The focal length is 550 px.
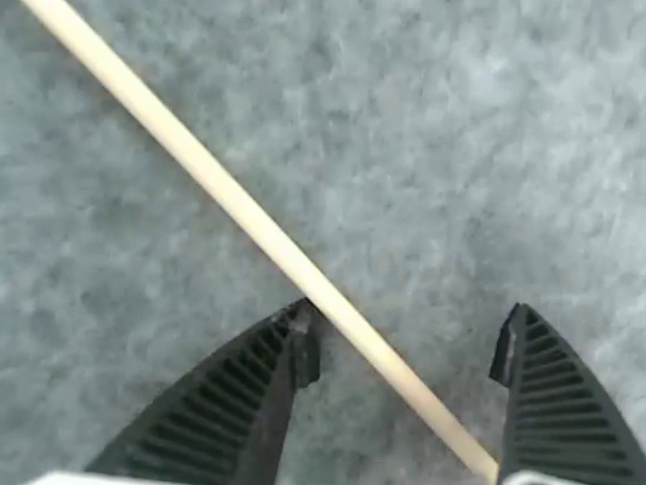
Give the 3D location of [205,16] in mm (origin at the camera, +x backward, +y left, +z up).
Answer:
(-131, 28, 54)

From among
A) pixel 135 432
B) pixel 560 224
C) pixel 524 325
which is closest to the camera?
pixel 135 432

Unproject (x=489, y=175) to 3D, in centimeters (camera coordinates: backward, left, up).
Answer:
(-14.8, -4.5, 1.8)

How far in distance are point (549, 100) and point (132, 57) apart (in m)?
0.11

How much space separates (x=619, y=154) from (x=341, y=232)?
0.08 m

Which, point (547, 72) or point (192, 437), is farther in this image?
point (547, 72)

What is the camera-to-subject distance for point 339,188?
141 millimetres

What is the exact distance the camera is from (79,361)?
136 mm

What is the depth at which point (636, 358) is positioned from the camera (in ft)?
0.54

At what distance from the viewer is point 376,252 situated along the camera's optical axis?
0.477 ft

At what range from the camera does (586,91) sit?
15.0cm

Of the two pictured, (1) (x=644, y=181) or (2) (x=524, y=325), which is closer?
(2) (x=524, y=325)

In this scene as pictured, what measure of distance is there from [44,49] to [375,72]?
0.253 feet

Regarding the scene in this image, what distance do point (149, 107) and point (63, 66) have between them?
0.074 feet

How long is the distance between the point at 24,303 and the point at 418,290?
9.7 cm

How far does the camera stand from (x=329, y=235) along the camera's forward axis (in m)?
0.14

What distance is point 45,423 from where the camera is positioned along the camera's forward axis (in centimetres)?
13.6

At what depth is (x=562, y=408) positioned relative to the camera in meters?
0.10

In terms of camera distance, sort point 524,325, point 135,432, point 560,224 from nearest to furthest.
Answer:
point 135,432 → point 524,325 → point 560,224

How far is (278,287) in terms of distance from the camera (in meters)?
0.14

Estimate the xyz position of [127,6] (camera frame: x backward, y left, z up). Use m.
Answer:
(-0.127, 0.045, 0.054)

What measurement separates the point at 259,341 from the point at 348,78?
69 mm
